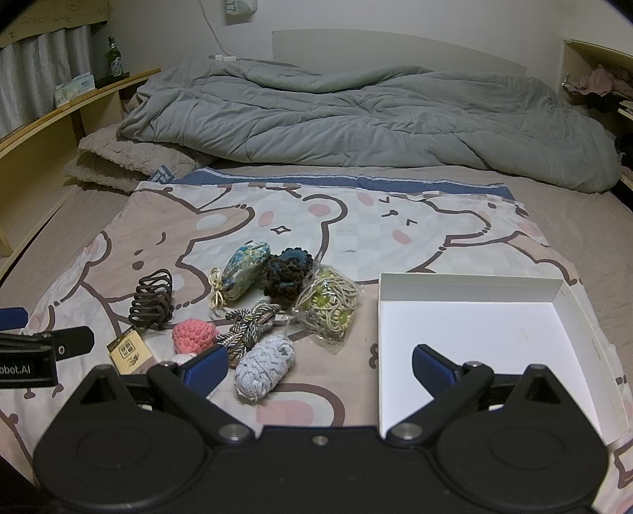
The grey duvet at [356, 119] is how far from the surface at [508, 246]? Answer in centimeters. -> The distance is about 56.6 centimeters.
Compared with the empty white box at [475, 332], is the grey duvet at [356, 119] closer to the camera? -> No
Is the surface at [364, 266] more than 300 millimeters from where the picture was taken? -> Yes
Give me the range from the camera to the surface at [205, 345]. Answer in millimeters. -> Roughly 328 millimeters.
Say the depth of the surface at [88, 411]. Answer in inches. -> Estimated at 1.9 inches.
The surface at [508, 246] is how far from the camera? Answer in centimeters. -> The surface at [508, 246] sits about 48.7 centimeters away.
